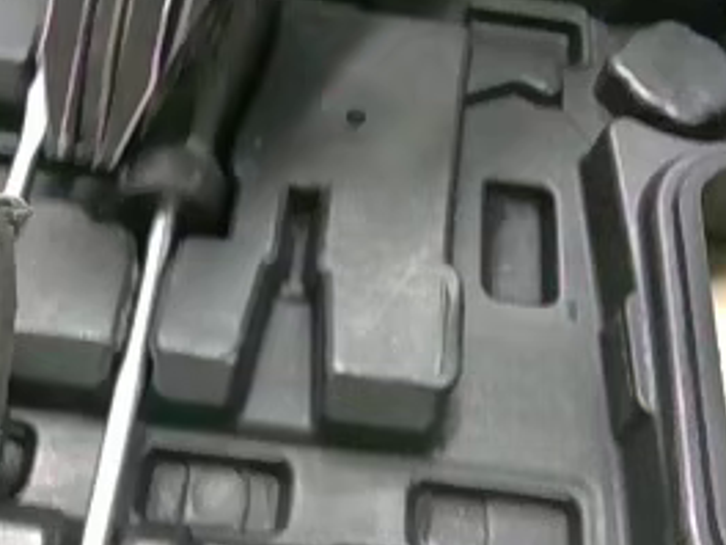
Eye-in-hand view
**In three-dimensional space, how far apart are point <666, 483> and point <587, 92>?
(A) 0.11 m
(B) 0.08 m**
A

**Straight-line distance, point <543, 472> to point <438, 177>?
(A) 0.06 m
(B) 0.04 m**
A

**How much distance separates the camera from point <543, 472>?
(A) 0.18 m
(B) 0.12 m**
A

